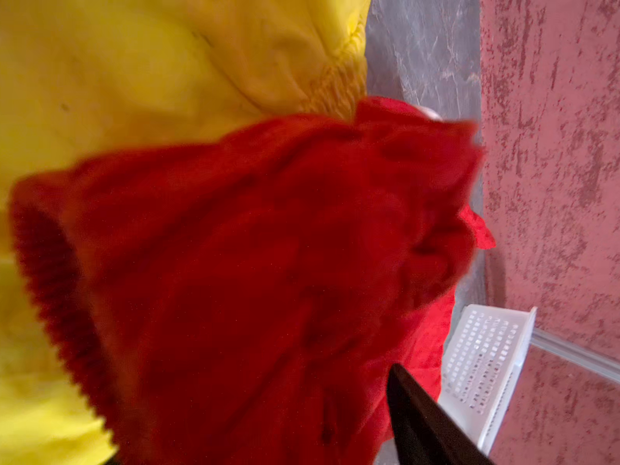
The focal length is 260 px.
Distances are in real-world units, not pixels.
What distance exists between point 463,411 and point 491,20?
1.808 ft

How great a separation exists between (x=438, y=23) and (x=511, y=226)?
427mm

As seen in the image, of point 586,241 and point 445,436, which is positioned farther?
point 586,241

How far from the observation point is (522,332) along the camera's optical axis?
1.568ft

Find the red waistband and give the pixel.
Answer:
(248,262)

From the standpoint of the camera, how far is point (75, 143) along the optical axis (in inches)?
2.71

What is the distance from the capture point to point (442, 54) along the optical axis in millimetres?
259

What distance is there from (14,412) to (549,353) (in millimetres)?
1001

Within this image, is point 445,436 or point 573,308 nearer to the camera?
point 445,436

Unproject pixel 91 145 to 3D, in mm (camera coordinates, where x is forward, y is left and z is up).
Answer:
(72, 63, 24)

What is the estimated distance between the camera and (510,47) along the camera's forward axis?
32.8 centimetres

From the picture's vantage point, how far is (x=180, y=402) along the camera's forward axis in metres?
0.067

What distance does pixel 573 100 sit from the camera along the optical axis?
33.0 centimetres

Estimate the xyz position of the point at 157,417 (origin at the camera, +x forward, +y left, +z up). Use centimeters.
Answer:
(6.4, 3.9, -4.4)

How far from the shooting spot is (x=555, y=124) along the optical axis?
0.360 m

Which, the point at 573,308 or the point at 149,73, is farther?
the point at 573,308

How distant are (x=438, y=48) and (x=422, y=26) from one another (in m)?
0.036

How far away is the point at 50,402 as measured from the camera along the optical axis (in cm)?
7.6

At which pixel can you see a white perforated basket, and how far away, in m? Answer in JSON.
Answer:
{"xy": [486, 362], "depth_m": 0.491}
